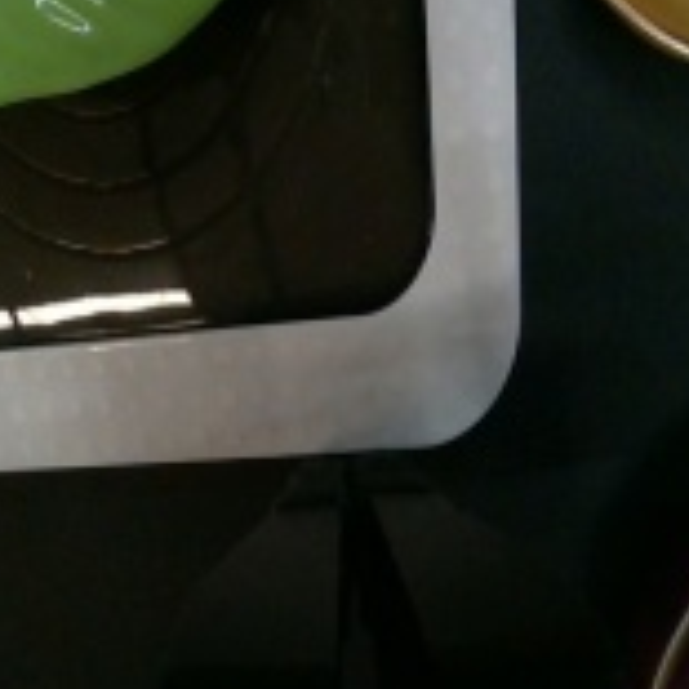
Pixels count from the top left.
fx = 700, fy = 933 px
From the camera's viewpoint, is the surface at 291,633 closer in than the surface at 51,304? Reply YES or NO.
YES
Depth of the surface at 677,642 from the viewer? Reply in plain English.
The camera is separated from the surface at 677,642 by 13.9 centimeters.
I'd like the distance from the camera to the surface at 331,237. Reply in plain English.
The range from the camera to the surface at 331,237 is 14.5 centimeters.
